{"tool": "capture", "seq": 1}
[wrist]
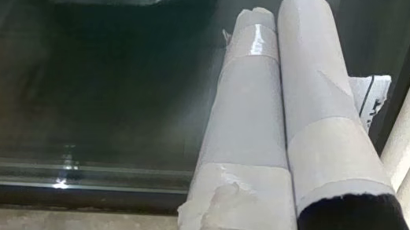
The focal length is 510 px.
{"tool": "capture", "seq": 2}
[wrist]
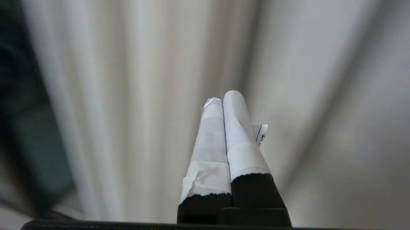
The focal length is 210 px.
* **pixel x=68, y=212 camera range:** 126.3 cm
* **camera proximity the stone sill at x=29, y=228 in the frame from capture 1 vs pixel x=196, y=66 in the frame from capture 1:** Pixel x=196, y=66 in the frame from capture 1
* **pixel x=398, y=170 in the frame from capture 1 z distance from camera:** 60.7 cm
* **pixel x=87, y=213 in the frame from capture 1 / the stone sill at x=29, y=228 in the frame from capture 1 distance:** 11.5 cm
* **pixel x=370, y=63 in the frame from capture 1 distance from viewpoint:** 77.2 cm
